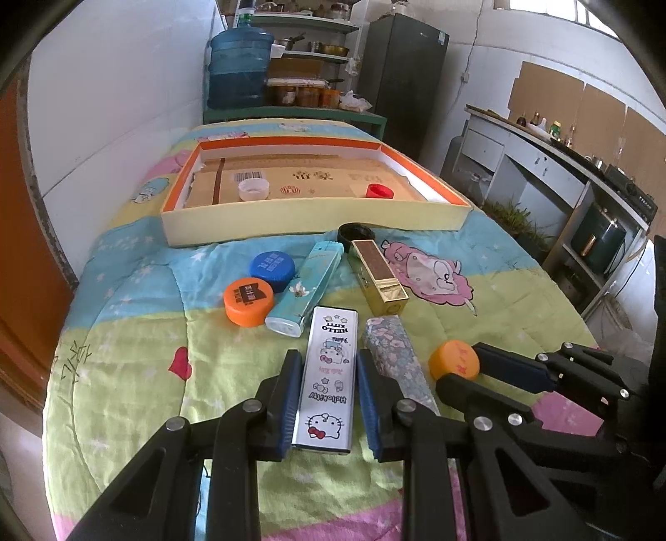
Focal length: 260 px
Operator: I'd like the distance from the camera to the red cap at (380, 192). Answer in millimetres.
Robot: About 275mm.
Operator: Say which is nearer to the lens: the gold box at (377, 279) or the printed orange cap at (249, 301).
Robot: The printed orange cap.
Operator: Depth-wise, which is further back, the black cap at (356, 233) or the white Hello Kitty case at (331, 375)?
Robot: The black cap.
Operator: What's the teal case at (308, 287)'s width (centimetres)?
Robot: About 2.0cm.
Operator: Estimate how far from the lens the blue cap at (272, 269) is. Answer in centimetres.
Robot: About 15.8cm.
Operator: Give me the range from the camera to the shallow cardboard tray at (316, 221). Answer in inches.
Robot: About 7.9in.
